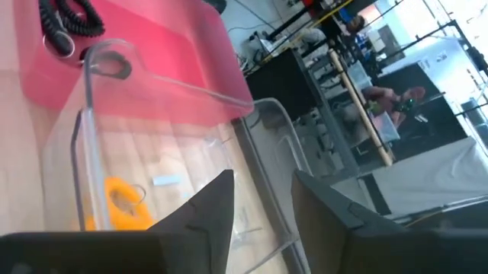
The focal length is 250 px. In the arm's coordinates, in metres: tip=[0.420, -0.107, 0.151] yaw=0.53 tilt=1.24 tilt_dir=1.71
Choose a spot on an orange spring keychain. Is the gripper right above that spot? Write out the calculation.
Orange spring keychain: at (126, 221)
Spot straight below the gripper: (100, 252)
Offset right in the image ≈ -0.001 m
Offset up in the image ≈ 0.017 m
Image right, in the arm's axes = (cos(yaw), sin(yaw)) = (cos(0.53), sin(0.53)) = (0.863, 0.506)
Image up, in the arm's axes = (-sin(yaw), cos(yaw)) = (-0.506, 0.863)
Move = offset right · image right + offset up · image up = -0.001 · (0.863, 0.506) + 0.017 · (-0.506, 0.863) = (-0.009, 0.014) m
Target = tip + move = (0.420, -0.107) + (-0.009, 0.014) = (0.411, -0.093) m
Length of the move = √((-0.009)² + 0.014²) = 0.017 m
Lined up (within 0.02 m)? 0.017 < 0.02, so yes
